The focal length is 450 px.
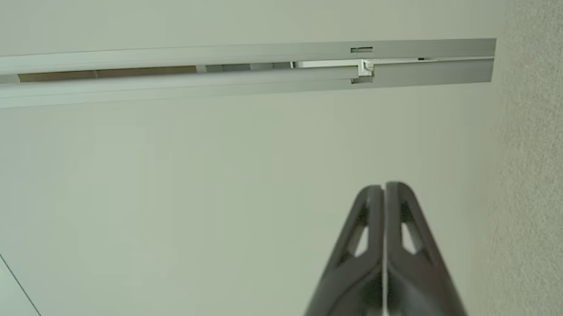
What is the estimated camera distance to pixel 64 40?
753 mm

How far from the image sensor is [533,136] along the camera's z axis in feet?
0.919

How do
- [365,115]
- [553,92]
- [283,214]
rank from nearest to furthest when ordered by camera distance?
1. [553,92]
2. [365,115]
3. [283,214]

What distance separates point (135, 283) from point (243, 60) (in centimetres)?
55.3

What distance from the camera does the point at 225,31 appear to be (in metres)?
0.718

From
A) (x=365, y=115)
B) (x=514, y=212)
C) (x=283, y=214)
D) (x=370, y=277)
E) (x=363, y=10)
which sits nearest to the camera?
(x=370, y=277)

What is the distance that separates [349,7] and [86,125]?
0.472 m

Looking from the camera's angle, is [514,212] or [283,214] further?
[283,214]

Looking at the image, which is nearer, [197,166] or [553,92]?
[553,92]

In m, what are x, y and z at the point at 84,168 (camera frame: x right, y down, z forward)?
(-0.334, 0.019, 0.858)

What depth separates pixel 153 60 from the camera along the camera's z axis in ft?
2.455

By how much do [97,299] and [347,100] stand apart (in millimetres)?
704

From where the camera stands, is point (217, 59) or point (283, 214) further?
point (283, 214)

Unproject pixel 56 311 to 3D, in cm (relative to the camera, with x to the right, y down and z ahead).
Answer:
(-48.0, 33.6, 107.8)

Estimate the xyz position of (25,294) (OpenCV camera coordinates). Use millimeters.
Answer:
(-529, 289, 1054)

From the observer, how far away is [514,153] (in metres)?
0.320

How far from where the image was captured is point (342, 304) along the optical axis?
0.070 m

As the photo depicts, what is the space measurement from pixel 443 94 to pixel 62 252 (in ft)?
2.599

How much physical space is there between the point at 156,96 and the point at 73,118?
5.72 inches

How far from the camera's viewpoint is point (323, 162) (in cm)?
81.2

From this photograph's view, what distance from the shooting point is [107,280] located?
1.010 metres

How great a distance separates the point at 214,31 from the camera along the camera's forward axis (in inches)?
28.33

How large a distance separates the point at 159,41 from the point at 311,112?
25.6 centimetres
